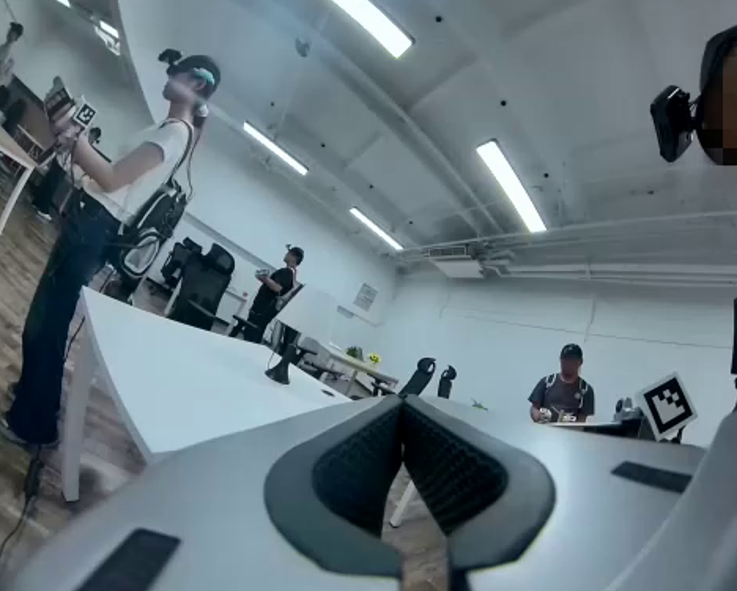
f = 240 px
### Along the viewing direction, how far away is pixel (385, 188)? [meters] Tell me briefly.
Relative to the camera, pixel (385, 188) sits at a depth of 3.97 m.

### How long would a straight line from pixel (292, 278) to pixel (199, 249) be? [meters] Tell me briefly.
The vector from pixel (292, 278) to pixel (199, 249) has a length of 1.95 m.

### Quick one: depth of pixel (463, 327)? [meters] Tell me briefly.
The depth of pixel (463, 327) is 3.86 m.

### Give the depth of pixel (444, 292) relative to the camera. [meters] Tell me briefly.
The distance from the camera to pixel (444, 292) is 4.55 m.

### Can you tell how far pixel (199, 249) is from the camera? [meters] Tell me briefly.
Relative to the camera, pixel (199, 249) sits at a depth of 3.45 m.

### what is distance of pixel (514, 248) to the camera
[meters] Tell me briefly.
Relative to the camera, pixel (514, 248) sits at a depth of 3.16 m.

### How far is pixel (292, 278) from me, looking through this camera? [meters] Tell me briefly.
Measured from the camera, pixel (292, 278) is 2.89 m away.

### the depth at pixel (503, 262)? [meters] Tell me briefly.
Pixel (503, 262) lies at roughly 3.21 m from the camera.

